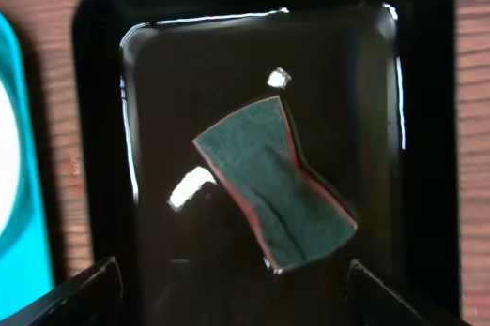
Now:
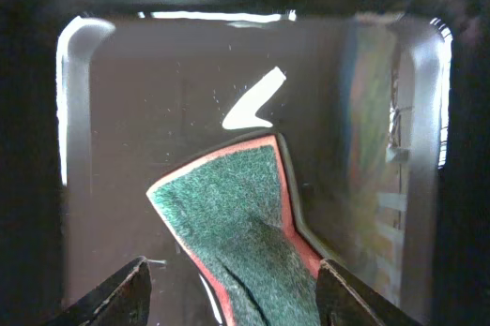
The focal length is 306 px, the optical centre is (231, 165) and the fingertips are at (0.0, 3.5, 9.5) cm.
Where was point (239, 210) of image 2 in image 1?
[258, 143]
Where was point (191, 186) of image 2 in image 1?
[224, 130]
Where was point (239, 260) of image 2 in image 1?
[261, 180]
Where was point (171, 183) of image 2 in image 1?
[210, 129]
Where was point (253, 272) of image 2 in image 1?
[271, 187]
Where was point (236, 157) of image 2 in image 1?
[252, 108]
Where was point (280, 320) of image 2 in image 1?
[292, 219]
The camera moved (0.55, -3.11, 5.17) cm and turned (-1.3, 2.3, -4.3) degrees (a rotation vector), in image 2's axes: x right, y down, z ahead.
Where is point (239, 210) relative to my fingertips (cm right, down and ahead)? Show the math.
In image 1: (258, 143)
Lens distortion: small
Corrected for the turn = (258, 143) rotated by (1.3, -2.3, 4.3) degrees = (248, 138)
Disparity in y = 138 - 210 = -72 px
Pixels from centre = 138 - 165 = -27 px
Depth = (focal length * move down - pixels from centre * move ahead) / disparity = (306 * (-3.11) - (-27) * 5.17) / (-72) = (-951.66 - (-139.59)) / (-72) = -812.07 / (-72) = 11.3 cm
Right of the camera = (x - centre x) * depth / focal length = (239 - 231) * 11.3 / 306 = 0.3 cm
Down from the camera = (y - centre y) * depth / focal length = (210 - 165) * 11.3 / 306 = 1.7 cm
Offset = (right, down, depth) - fingertips = (0.3, 1.7, 11.3) - (0.0, 3.5, 9.5) = (0.3, -1.8, 1.8) cm
Between the fingers? no
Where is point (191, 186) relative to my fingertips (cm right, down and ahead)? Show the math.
In image 1: (224, 130)
Lens distortion: small
Corrected for the turn = (224, 130) rotated by (1.3, -2.3, 4.3) degrees = (215, 122)
Disparity in y = 122 - 186 = -64 px
Pixels from centre = 122 - 165 = -43 px
Depth = (focal length * move down - pixels from centre * move ahead) / disparity = (306 * (-3.11) - (-43) * 5.17) / (-64) = (-951.66 - (-222.31)) / (-64) = -729.35 / (-64) = 11.4 cm
Right of the camera = (x - centre x) * depth / focal length = (191 - 231) * 11.4 / 306 = -1.5 cm
Down from the camera = (y - centre y) * depth / focal length = (186 - 165) * 11.4 / 306 = 0.8 cm
Offset = (right, down, depth) - fingertips = (-1.5, 0.8, 11.4) - (0.0, 3.5, 9.5) = (-1.5, -2.7, 1.9) cm
Between the fingers? no
